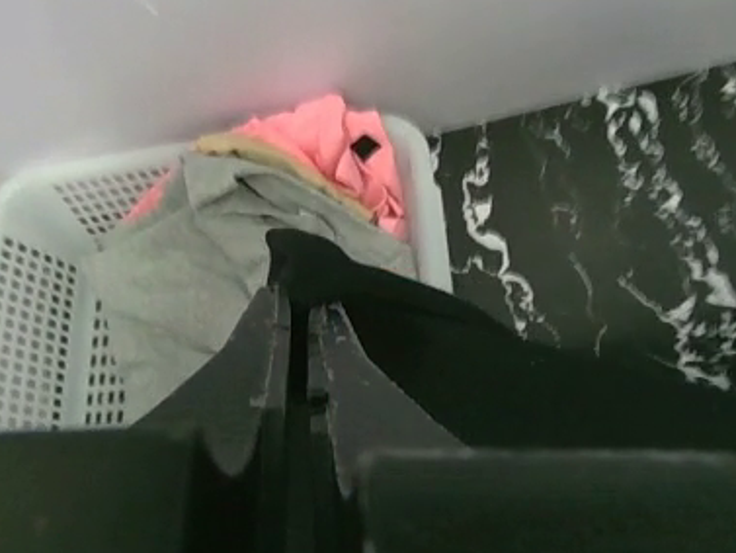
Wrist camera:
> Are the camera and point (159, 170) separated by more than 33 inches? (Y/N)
N
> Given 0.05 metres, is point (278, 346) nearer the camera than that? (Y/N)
N
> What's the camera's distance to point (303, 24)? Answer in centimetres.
47.9 centimetres
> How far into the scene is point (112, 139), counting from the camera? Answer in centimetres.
55.9 centimetres
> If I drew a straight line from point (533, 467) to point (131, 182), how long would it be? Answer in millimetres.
585 millimetres
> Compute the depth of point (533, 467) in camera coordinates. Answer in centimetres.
3.5 centimetres
